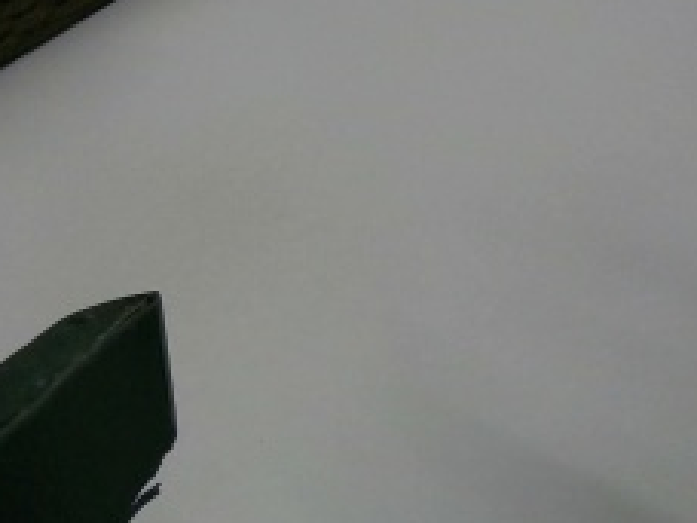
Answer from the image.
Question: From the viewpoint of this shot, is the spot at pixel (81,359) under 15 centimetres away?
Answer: Yes.

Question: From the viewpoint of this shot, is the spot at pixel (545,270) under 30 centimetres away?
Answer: Yes.

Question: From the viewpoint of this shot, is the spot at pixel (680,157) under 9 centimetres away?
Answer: No.

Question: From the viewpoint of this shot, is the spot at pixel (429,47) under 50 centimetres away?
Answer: Yes.

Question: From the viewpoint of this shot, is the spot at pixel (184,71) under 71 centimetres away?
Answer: Yes.

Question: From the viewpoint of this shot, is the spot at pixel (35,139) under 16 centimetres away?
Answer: No.

